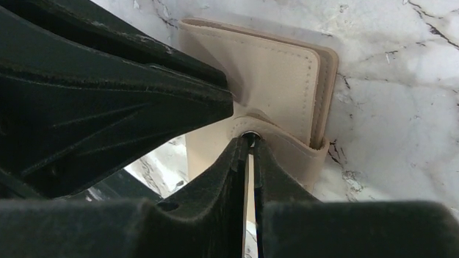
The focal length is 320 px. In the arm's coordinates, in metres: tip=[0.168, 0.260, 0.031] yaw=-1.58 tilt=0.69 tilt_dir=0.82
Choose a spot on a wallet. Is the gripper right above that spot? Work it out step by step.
Wallet: pixel (280, 70)
Spot straight below the gripper: (272, 127)
Error right in the image ≈ 0.011 m
Error up in the image ≈ 0.036 m
Image right, in the arm's axes = (cos(yaw), sin(yaw)) = (cos(-1.58), sin(-1.58)) = (-0.009, -1.000)
Image up, in the arm's axes = (-sin(yaw), cos(yaw)) = (1.000, -0.009)
Move = error right * image right + error up * image up = 0.011 * (-0.009, -1.000) + 0.036 * (1.000, -0.009) = (0.036, -0.011) m
Goal = tip + move = (0.168, 0.260) + (0.036, -0.011) = (0.204, 0.249) m
Distance to move = sqrt(0.036^2 + (-0.011)^2) = 0.038 m
Lined up (within 0.02 m)? 0.038 >= 0.02, so no
